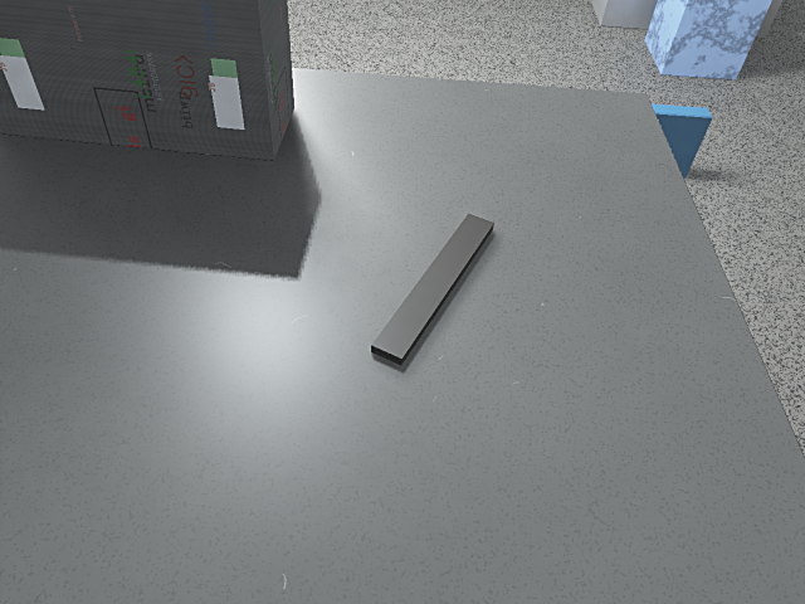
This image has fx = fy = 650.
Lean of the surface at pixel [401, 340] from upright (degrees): 90
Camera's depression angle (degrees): 46
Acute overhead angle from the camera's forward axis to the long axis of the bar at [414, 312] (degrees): 24
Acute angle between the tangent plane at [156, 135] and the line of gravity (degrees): 0
